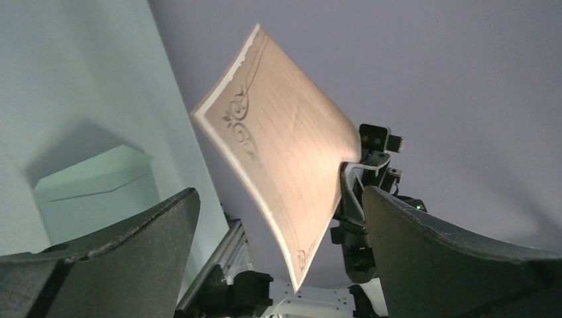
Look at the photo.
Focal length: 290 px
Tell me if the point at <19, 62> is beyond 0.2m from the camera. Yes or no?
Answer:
Yes
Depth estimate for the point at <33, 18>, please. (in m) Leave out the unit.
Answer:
0.402
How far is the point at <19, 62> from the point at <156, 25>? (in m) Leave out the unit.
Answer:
0.416
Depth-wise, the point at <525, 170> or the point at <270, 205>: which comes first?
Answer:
point at <270, 205>
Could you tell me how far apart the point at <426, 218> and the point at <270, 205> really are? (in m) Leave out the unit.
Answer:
0.111
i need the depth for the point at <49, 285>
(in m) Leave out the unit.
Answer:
0.055
